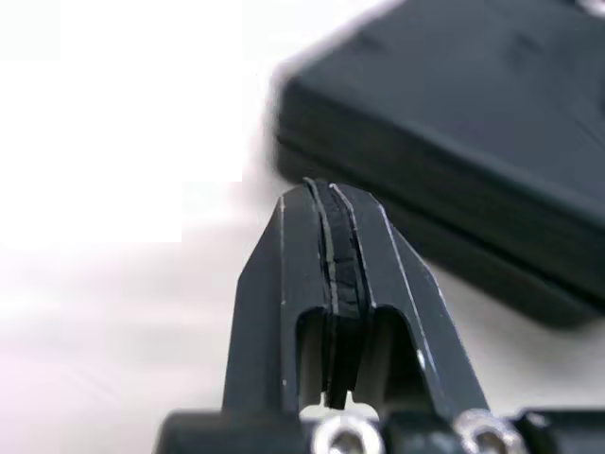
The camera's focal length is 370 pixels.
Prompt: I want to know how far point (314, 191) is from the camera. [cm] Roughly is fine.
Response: 8

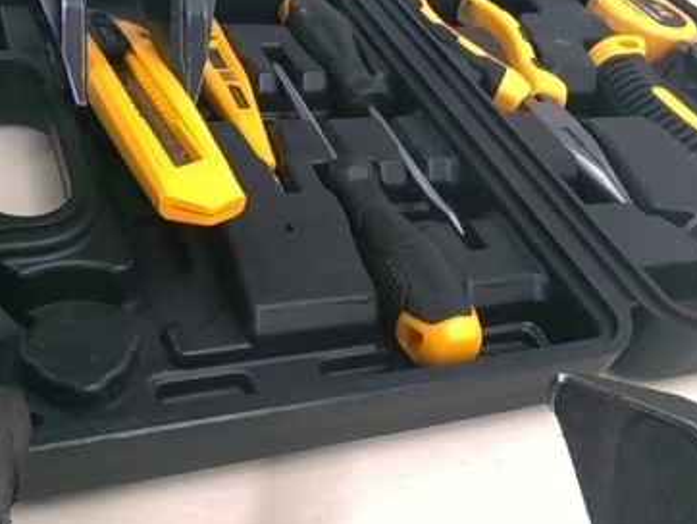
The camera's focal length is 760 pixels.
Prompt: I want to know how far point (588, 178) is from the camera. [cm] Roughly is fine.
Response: 30

